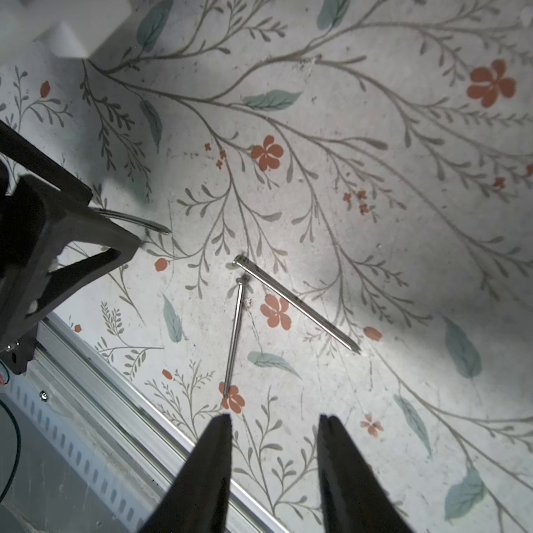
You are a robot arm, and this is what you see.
Reaching the thin grey metal nail at column 241, row 261 means the fingers travel 20mm to the left, 18mm up and 77mm forward.
